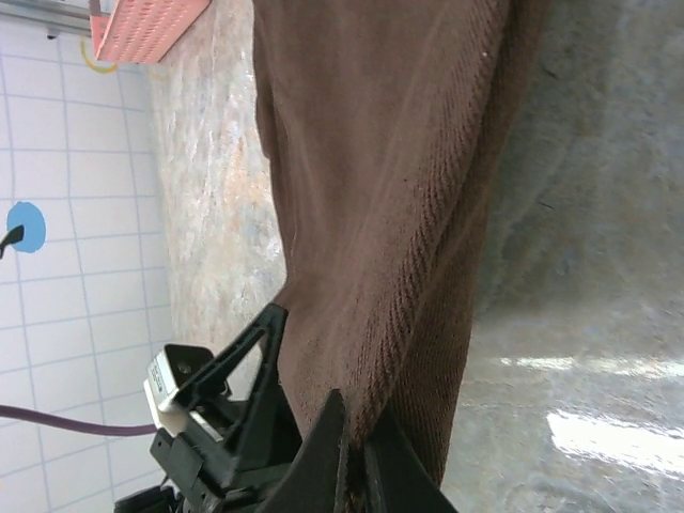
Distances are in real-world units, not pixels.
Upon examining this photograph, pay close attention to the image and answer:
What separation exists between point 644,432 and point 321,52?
0.233 m

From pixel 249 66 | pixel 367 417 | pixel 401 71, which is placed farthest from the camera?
pixel 249 66

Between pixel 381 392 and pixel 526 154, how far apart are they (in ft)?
0.406

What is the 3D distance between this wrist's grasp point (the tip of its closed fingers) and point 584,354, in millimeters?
104

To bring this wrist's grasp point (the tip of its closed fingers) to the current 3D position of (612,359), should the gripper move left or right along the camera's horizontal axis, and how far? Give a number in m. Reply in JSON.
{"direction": "right", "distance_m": 0.091}

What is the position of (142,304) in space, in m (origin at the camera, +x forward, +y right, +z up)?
(0.752, -0.367, -0.083)

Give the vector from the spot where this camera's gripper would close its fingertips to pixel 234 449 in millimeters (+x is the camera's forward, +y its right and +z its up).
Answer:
(115, -58, -61)

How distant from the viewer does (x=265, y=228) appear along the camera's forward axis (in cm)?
36.9

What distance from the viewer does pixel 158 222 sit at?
79.0cm

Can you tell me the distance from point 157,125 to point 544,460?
27.48 inches

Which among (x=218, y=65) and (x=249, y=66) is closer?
(x=249, y=66)

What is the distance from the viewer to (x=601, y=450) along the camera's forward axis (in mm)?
152

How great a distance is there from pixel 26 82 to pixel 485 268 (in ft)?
2.797

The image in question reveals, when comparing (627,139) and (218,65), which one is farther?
(218,65)

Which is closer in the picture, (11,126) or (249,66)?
(249,66)

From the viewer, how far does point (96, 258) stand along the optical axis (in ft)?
2.374

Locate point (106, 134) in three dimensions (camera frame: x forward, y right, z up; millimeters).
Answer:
(762, -440, 226)

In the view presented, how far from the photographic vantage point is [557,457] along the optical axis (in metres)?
0.166

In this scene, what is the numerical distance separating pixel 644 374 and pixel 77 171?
2.760 feet

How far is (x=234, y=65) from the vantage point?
15.50 inches

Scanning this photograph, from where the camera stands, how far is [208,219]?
499 millimetres

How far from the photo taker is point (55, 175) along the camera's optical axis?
0.708 m

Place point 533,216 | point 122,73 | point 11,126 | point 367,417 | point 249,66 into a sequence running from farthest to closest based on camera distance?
1. point 122,73
2. point 11,126
3. point 249,66
4. point 533,216
5. point 367,417

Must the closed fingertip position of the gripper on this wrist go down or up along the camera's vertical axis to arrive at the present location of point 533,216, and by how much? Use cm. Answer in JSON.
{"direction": "up", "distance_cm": 5.1}

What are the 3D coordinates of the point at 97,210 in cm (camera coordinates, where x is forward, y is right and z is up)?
(73.6, -44.0, 8.4)

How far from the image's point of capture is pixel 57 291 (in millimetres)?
685

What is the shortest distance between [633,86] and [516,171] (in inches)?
1.86
